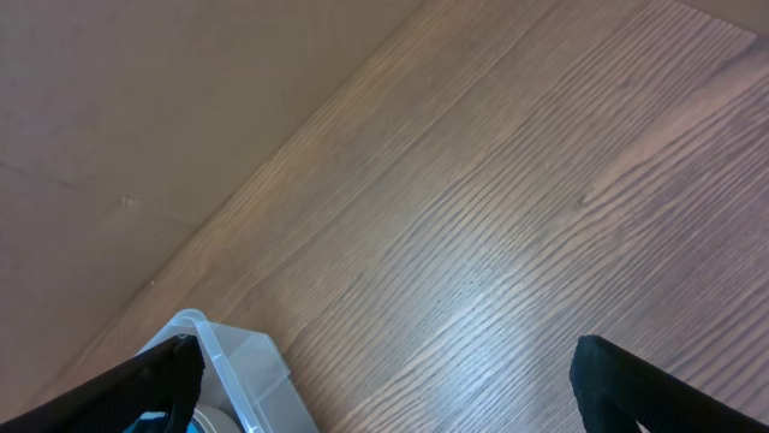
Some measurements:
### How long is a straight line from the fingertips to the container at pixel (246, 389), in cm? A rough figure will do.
approximately 35 cm

